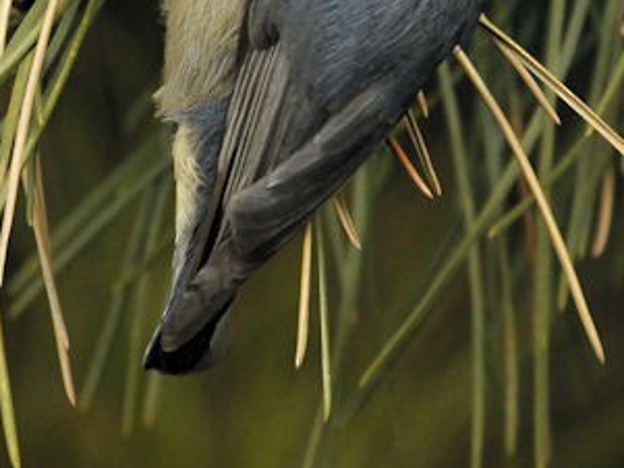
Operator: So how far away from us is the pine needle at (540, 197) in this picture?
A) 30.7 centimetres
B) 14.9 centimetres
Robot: A
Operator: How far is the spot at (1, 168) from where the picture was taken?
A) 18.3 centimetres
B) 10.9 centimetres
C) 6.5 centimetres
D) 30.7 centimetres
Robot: D
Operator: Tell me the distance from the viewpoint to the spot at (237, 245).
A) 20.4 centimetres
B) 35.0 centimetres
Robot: B
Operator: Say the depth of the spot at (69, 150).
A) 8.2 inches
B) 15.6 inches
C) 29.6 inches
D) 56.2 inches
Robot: B
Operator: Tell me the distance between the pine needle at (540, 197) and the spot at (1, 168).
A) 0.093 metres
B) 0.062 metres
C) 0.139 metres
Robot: B
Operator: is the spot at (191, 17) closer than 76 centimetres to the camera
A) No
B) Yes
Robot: B
